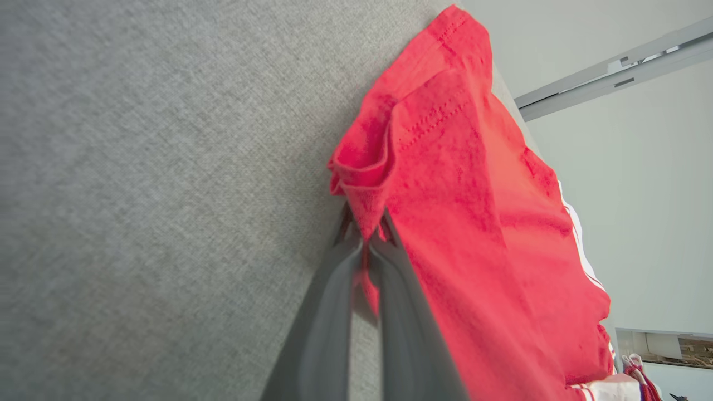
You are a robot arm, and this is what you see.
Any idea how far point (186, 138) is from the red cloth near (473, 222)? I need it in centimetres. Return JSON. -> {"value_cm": 13.7}
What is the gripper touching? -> The gripper is pinching a piece of red fabric.
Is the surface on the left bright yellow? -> No, it's grey.
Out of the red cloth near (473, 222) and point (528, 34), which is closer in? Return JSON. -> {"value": "red cloth near (473, 222)"}
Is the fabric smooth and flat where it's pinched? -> No, it's bunched up.
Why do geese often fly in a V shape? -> Flying in a V helps them save energy by using the lift from the bird ahead.
